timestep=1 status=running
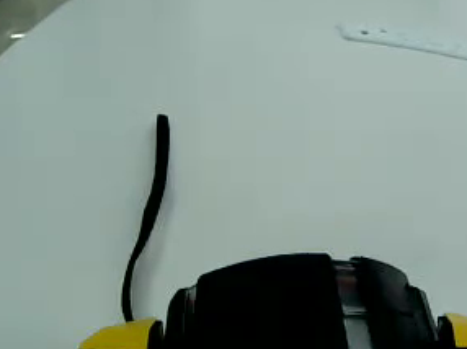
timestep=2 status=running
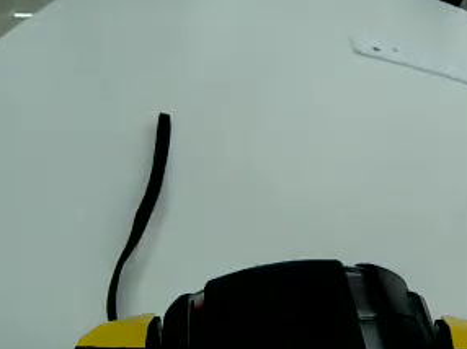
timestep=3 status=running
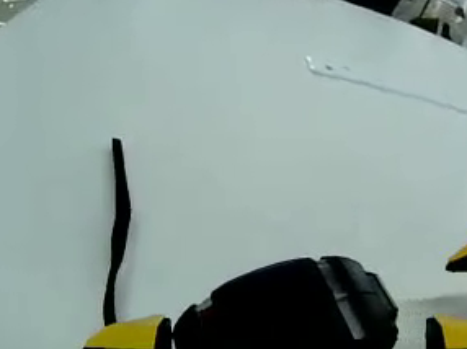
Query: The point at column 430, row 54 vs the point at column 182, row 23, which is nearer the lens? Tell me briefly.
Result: Closer: the point at column 182, row 23
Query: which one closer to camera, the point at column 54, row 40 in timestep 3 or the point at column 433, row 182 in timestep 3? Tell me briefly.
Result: Closer: the point at column 433, row 182 in timestep 3
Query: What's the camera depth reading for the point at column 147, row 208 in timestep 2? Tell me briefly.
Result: 7.7 inches from the camera.
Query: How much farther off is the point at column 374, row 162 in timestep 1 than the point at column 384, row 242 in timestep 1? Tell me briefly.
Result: Close to 1.7 inches.
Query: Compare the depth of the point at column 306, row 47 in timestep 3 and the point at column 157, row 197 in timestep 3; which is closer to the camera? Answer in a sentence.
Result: The point at column 157, row 197 in timestep 3 is nearer the lens.
